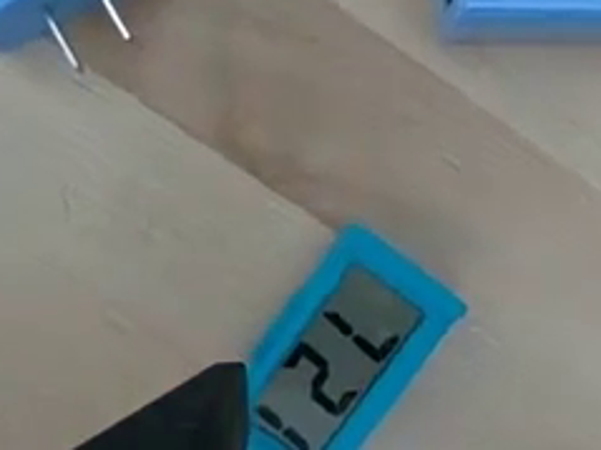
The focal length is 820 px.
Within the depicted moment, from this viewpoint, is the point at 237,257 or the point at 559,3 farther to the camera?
the point at 237,257

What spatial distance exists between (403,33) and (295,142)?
39 millimetres

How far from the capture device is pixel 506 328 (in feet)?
0.69

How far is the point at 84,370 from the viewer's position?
0.683 feet

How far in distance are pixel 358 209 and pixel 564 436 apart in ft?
0.27

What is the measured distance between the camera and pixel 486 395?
211 mm

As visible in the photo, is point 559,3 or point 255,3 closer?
point 559,3

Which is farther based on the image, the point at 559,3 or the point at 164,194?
the point at 164,194

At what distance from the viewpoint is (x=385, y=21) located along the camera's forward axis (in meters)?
0.21

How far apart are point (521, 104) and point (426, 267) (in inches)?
1.94

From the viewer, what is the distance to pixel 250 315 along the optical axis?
0.686ft

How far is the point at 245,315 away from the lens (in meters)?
0.21

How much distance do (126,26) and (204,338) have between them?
0.260 feet

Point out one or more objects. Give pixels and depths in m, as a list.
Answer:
- digital display (348,358): 0.198 m

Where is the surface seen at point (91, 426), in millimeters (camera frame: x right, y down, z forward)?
(-52, 51, 209)

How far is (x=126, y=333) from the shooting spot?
0.21 m

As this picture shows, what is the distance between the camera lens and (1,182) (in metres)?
0.21

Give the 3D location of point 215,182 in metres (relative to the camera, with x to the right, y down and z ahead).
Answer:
(-0.021, -0.011, 0.208)
